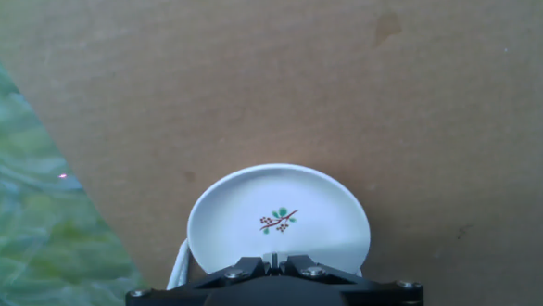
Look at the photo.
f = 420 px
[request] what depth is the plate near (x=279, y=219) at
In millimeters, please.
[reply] 226
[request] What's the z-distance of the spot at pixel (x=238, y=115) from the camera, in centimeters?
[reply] 21.7
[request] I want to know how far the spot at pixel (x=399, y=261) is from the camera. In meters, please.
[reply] 0.268
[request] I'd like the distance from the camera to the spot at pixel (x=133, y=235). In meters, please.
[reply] 0.270
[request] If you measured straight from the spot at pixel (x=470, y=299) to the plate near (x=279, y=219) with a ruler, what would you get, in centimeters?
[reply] 15.7
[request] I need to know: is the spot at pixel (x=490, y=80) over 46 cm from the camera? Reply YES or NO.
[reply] NO.
